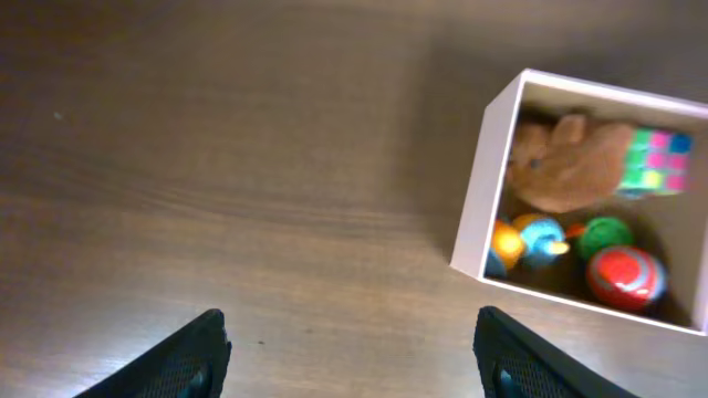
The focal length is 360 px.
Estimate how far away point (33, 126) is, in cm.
43.1
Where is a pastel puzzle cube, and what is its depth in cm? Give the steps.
Location: (659, 148)
Opposite edges: (650, 193), (661, 130)
Apparent size = sqrt((661 - 650)^2 + (193 - 130)^2) = 64 px
True size ≈ 6.3 cm
Depth = focal length * true size / apparent size = 360 * 6.3 / 64 = 35.4 cm
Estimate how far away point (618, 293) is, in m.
0.32
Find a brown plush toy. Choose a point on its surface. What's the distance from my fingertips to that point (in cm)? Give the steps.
Where the fingertips would meet: at (351, 326), depth ≈ 9.5 cm
Brown plush toy: at (566, 156), depth ≈ 32.0 cm
Forward = object depth - fingertip depth = 32.0 - 9.5 = 22.5 cm
Right of the fingertips ≈ 19.1 cm
Down from the fingertips ≈ -7.3 cm
Distance = sqrt(forward^2 + right^2 + down^2) = sqrt(22.5^2 + 19.1^2 + (-7.3)^2) = 30.4 cm
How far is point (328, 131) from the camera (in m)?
0.42
